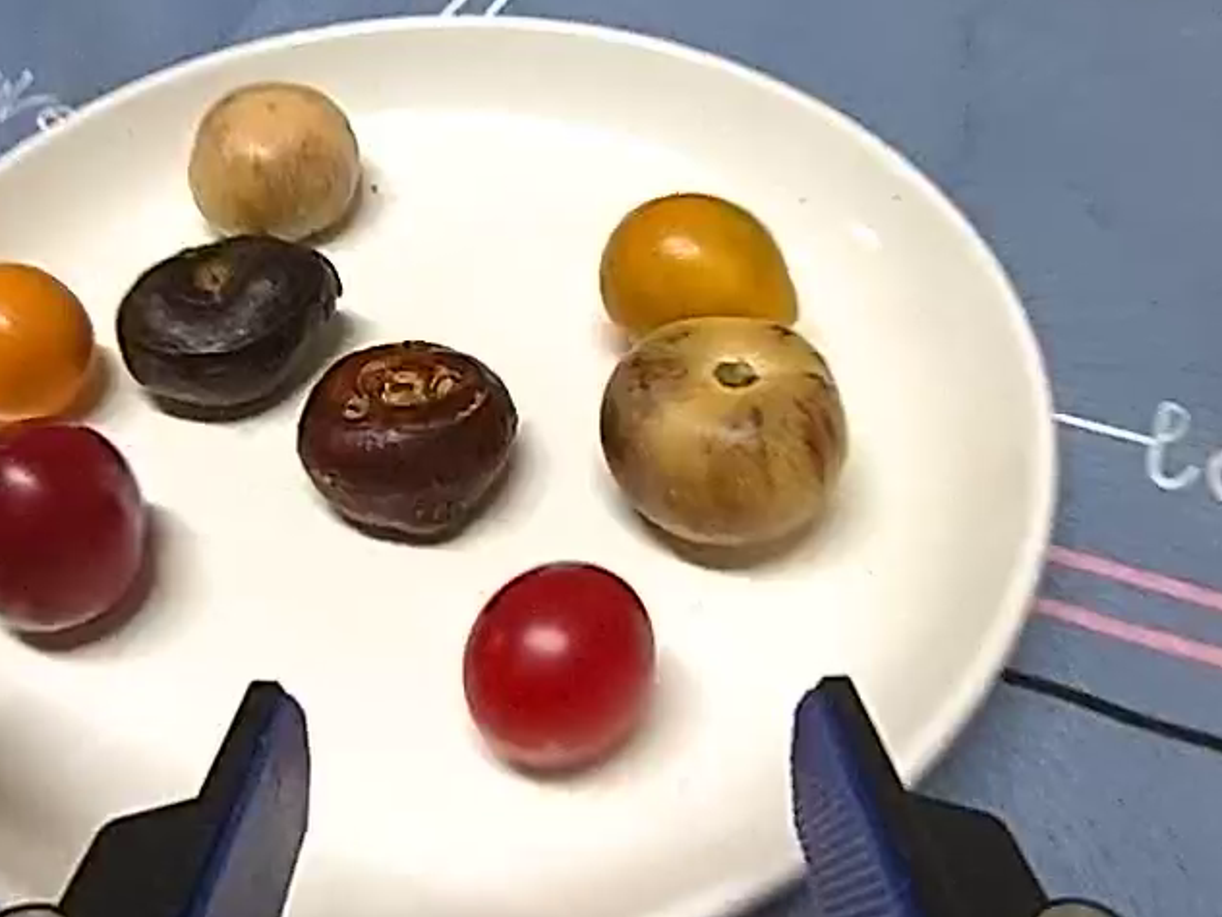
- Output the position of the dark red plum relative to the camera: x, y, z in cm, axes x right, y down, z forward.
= (-8.8, 2.0, 19.3)
